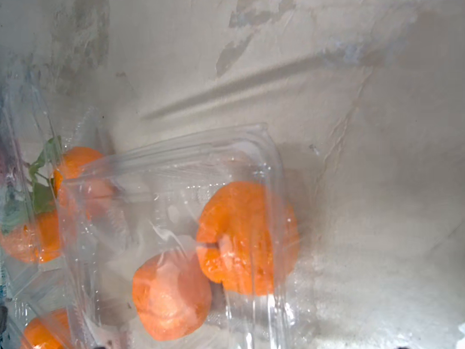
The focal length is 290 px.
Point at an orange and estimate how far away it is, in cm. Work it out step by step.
Pixel: (234, 249)
Endpoints: (244, 294), (250, 182)
Apparent size = √((250 - 244)² + (294 - 182)²) = 112 px
Actual size ≈ 6.0 cm
Distance from the camera = focal length · actual size / apparent size = 290 · 6.0 / 112 = 15.5 cm
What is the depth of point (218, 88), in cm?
19.9
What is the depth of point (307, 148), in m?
0.163
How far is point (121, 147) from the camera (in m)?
0.277
